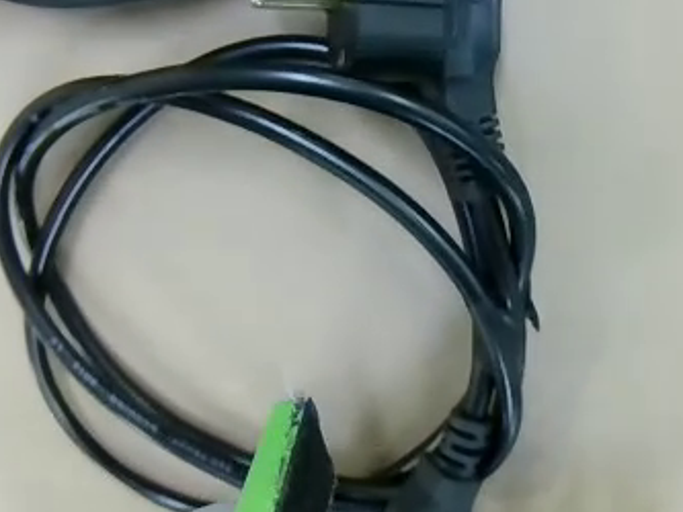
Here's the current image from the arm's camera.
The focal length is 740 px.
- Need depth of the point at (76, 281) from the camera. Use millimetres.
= 223
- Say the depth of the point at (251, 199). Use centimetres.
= 20.2
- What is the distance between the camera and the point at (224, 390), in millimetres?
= 227
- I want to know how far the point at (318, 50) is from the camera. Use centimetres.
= 17.8
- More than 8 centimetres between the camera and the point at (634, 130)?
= Yes.
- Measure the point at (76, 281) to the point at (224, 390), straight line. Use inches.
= 2.2
